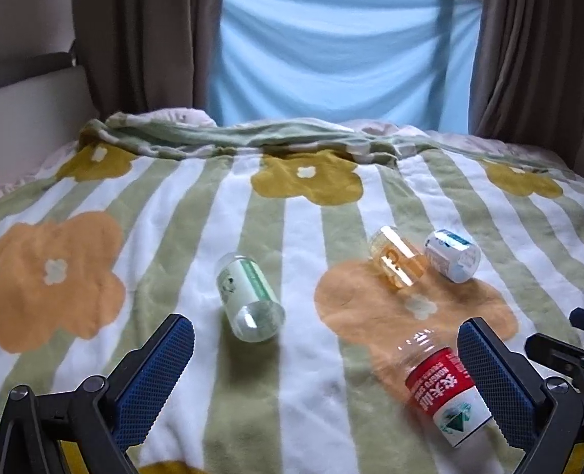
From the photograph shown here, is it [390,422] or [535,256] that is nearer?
[390,422]

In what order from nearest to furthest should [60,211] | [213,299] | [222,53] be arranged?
[213,299] < [60,211] < [222,53]

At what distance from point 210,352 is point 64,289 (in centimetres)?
26.4

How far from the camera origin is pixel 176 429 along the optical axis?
0.840ft

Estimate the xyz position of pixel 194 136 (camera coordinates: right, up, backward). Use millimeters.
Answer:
(-260, 260, -767)

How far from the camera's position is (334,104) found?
110.7 cm

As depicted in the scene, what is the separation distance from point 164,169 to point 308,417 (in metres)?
0.62

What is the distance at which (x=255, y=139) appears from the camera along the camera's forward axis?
77.4 cm

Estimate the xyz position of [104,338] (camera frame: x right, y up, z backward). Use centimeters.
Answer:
(-24.8, -12.9, -34.2)

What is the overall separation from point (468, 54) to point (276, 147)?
933mm

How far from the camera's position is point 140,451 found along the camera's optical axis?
0.752 feet

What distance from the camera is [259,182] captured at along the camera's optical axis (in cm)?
67.1

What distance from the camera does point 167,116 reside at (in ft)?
2.65

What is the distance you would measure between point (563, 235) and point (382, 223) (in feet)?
1.36

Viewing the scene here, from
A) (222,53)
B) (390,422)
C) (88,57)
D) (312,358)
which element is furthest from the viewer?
(222,53)

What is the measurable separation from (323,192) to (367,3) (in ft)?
2.68

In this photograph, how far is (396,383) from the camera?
0.31 m

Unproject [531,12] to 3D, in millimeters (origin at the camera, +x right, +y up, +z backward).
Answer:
(837, 843, -665)

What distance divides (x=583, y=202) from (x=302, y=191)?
2.393 ft

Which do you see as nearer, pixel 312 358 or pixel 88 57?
pixel 312 358

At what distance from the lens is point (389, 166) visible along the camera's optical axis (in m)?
0.74

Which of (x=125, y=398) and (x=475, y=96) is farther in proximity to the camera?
(x=475, y=96)

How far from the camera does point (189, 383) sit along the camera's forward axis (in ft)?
1.00
